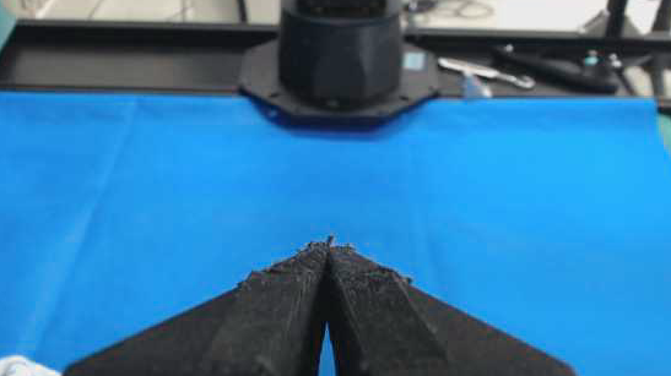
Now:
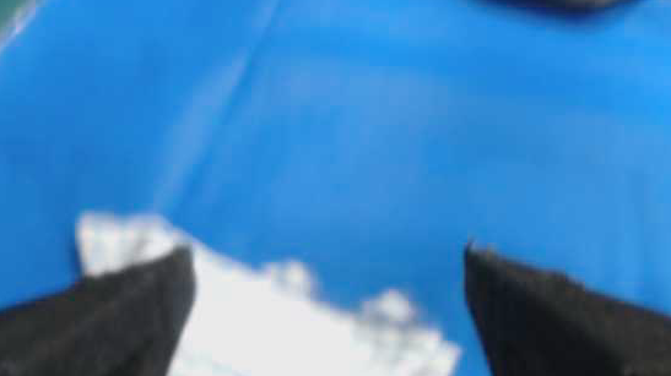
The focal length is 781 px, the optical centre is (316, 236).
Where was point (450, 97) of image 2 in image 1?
[273, 203]
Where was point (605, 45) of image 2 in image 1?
[397, 145]
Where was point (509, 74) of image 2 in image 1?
[321, 178]
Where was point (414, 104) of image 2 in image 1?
[242, 214]
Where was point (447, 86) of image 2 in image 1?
[269, 196]
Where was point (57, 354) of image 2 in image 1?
on the gripper
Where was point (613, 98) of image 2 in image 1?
[408, 183]
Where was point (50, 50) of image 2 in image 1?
out of view
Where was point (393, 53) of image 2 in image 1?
[221, 177]
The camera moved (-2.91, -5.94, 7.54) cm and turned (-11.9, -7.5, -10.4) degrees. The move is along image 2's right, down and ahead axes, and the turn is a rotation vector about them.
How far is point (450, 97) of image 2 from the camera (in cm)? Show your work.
Same point in image 1: (273, 203)
Lens distortion: small
Without the rotation = (273, 203) rotated by (11.9, 7.5, 10.4) degrees = (397, 39)
Shift in y = 39 - 97 = -58 px
Pixels from centre = 39 - 236 = -197 px
Depth = (focal length * move down - pixels from centre * move ahead) / shift = (781 * (-5.94) - (-197) * 7.54) / (-58) = (-4639.14 - (-1485.38)) / (-58) = -3153.76 / (-58) = 54.4 cm
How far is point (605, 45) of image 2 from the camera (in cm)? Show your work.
Same point in image 1: (397, 145)
Lens distortion: small
Without the rotation = (397, 145) rotated by (11.9, 7.5, 10.4) degrees = (540, -2)
Shift in x = 540 - 605 = -65 px
Pixels from centre = 540 - 316 = 224 px
Depth = (focal length * move right - pixels from centre * move ahead) / shift = (781 * (-2.91) - 224 * 7.54) / (-65) = (-2272.71 - 1688.96) / (-65) = -3961.67 / (-65) = 60.9 cm
